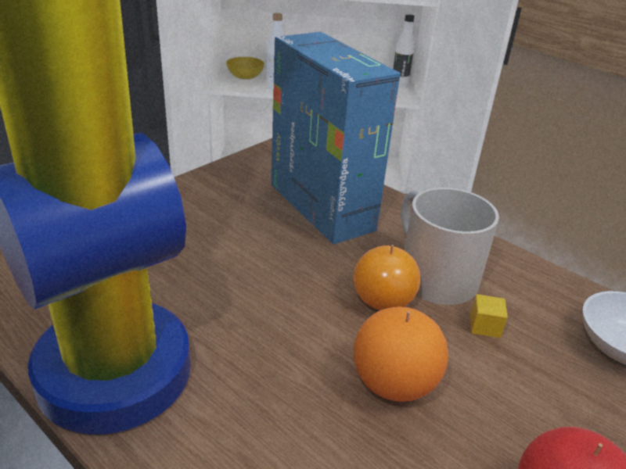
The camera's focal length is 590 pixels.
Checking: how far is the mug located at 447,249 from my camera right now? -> 58.5 cm
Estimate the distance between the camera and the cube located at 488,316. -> 57.3 cm
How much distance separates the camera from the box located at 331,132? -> 63.9 cm
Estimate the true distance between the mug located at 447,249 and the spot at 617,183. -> 193.5 cm
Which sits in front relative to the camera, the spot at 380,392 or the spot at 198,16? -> The spot at 380,392
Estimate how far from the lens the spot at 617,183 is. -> 222.2 cm
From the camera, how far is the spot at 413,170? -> 198.6 cm
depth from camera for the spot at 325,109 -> 63.9 cm
